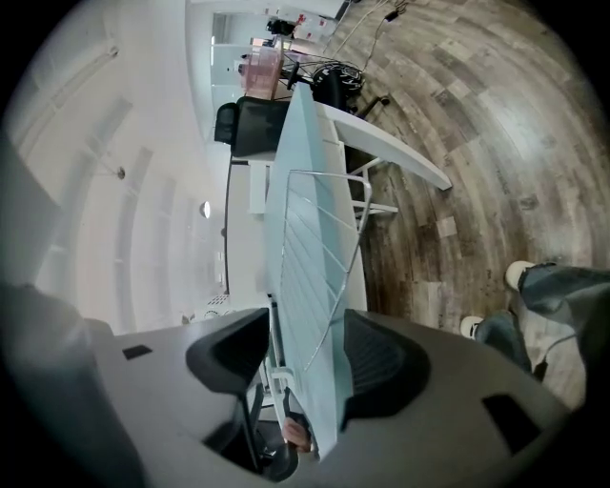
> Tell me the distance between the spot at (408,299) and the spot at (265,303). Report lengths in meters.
Straight line: 0.772 meters.
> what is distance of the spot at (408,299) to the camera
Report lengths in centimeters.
Estimated at 69.2 centimeters.
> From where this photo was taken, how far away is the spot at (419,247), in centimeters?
Roughly 64.4 centimeters from the viewpoint.
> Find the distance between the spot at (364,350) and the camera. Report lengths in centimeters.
Estimated at 6.4 centimeters.
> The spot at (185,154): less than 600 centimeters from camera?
yes
